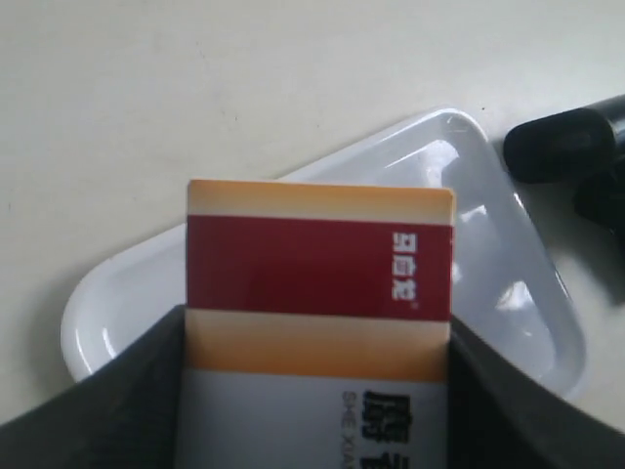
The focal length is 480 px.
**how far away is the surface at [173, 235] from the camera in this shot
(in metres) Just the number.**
0.225

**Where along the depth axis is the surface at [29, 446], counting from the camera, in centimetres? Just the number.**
6.1

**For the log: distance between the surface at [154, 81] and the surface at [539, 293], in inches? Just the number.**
10.0

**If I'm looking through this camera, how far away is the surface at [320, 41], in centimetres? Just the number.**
28.9

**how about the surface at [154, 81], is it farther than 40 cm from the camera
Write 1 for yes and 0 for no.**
0

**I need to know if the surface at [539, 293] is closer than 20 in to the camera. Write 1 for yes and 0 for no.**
1

